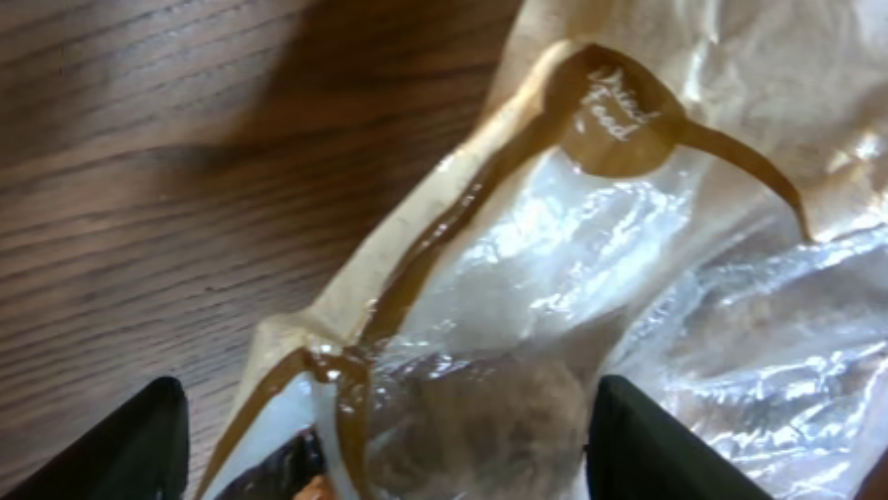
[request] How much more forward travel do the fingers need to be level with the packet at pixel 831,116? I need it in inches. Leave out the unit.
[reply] 8
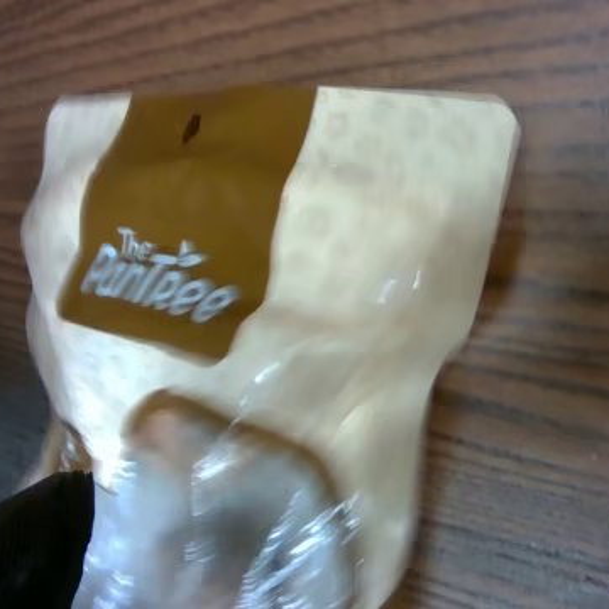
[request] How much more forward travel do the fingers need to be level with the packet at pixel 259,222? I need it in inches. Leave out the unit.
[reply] 2
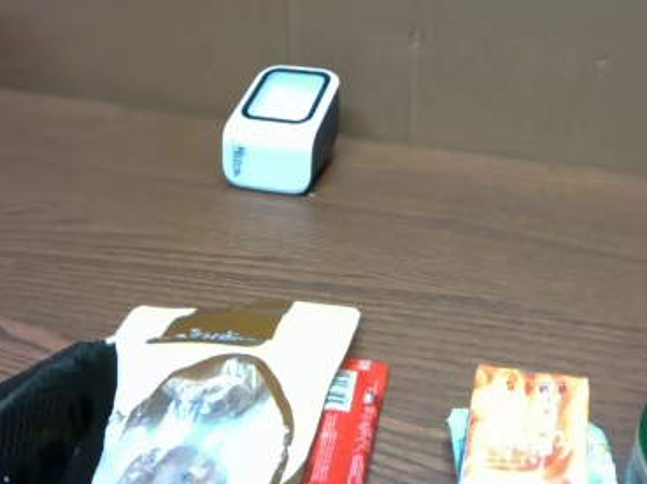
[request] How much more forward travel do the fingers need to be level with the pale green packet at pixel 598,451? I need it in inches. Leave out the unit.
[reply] 4
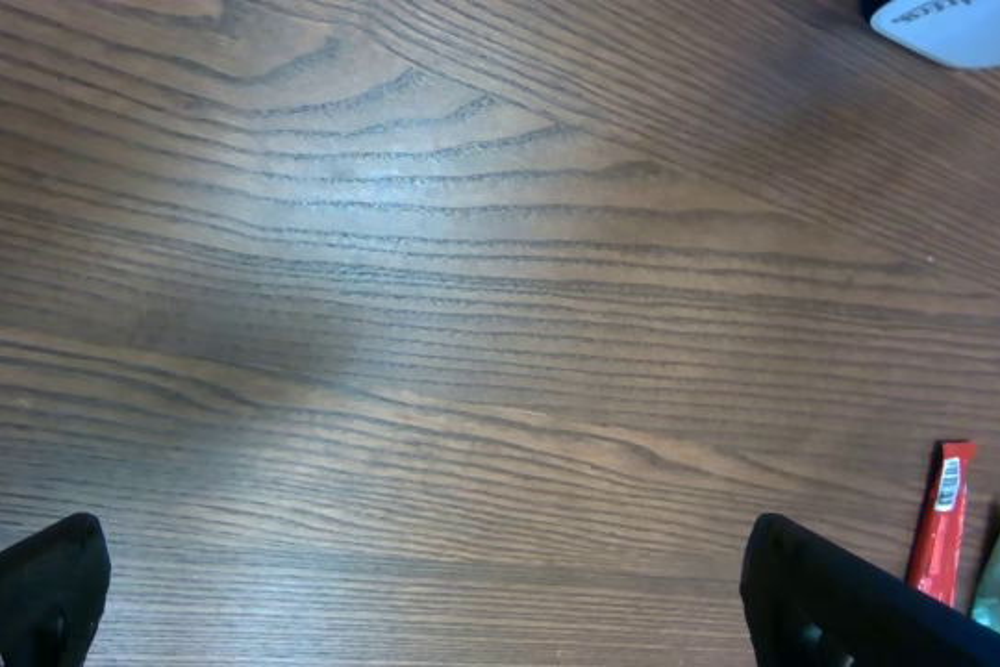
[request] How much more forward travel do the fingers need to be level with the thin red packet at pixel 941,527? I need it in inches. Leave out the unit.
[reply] 8
